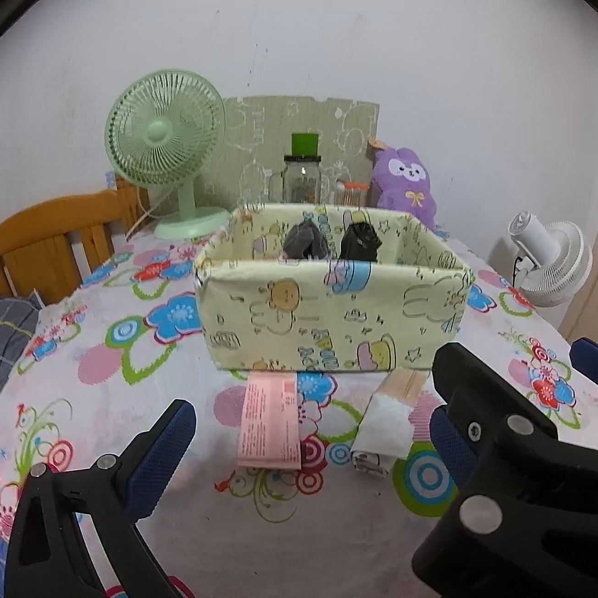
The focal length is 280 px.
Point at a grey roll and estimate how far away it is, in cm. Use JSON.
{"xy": [306, 239], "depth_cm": 24.9}
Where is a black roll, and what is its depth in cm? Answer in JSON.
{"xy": [360, 240], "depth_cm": 23.3}
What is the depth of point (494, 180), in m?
0.62
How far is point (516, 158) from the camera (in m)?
0.58
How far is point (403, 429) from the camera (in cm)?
16.9
